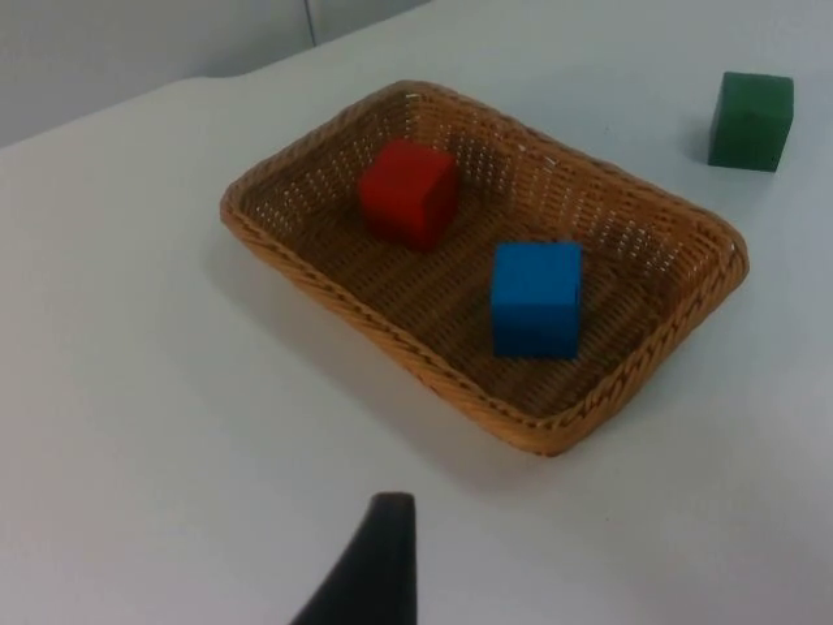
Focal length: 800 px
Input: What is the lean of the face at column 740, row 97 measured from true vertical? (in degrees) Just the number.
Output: 89
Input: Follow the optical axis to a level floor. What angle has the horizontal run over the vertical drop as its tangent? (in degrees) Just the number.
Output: 42
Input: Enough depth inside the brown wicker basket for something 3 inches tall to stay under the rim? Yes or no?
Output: No.
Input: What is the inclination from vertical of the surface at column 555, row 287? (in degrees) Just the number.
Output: 88
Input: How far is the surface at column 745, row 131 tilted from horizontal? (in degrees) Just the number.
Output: 90
